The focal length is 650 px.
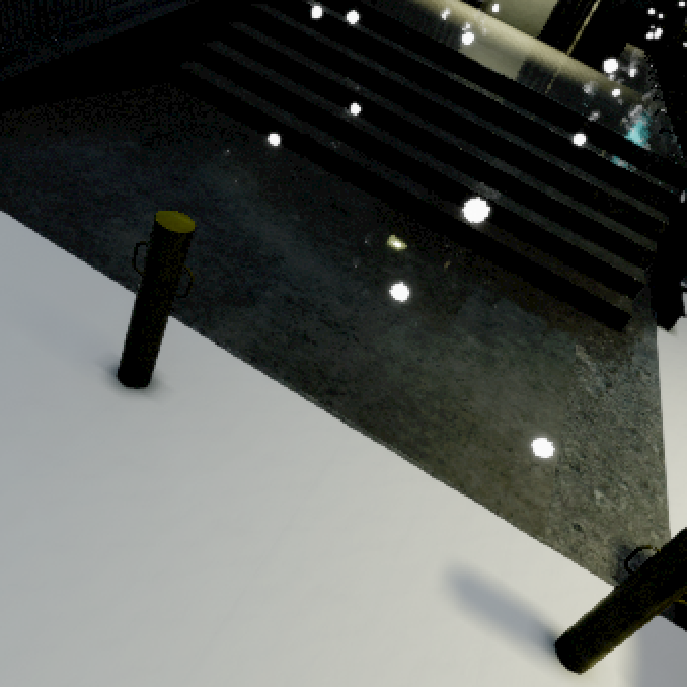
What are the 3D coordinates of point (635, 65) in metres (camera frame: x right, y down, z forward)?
(8.62, -8.22, 19.48)

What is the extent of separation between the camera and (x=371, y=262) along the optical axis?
666cm

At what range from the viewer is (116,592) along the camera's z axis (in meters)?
2.97

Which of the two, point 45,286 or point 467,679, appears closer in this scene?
point 467,679

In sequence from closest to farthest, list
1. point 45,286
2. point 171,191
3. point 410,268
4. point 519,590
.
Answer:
point 519,590, point 45,286, point 171,191, point 410,268

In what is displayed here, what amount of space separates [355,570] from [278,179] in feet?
16.3

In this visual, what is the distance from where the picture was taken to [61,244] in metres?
4.92

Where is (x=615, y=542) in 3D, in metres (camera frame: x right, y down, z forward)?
(1.97, 1.45, 4.77)

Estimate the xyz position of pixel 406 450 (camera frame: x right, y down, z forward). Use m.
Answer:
(0.44, 0.77, 4.63)

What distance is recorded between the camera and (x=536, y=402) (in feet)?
19.0

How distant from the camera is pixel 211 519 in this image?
136 inches

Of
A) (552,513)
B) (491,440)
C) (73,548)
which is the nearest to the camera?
(73,548)

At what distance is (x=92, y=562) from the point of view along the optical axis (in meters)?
3.03

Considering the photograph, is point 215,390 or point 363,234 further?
point 363,234

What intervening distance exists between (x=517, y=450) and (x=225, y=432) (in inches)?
94.7

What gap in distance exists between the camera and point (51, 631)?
274 centimetres

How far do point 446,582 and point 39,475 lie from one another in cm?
232

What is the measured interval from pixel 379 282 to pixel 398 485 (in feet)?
8.69

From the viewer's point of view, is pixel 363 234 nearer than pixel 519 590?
No

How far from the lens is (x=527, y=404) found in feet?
18.8

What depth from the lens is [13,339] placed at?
12.8 feet

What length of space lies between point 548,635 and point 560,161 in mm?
6833

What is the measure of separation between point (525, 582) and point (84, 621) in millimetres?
2566
